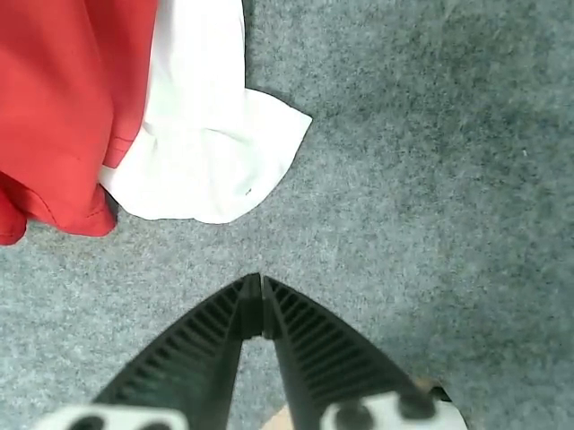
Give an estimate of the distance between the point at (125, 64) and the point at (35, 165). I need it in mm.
Around 57 millimeters.
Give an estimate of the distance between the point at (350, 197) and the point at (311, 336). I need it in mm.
Around 135 millimeters.
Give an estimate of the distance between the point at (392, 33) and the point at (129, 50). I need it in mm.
Around 125 millimeters.
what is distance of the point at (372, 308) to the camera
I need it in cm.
Estimated at 24 centimeters.
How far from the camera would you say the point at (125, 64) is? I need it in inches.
Close to 7 inches.
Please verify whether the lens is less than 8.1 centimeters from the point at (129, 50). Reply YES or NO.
NO
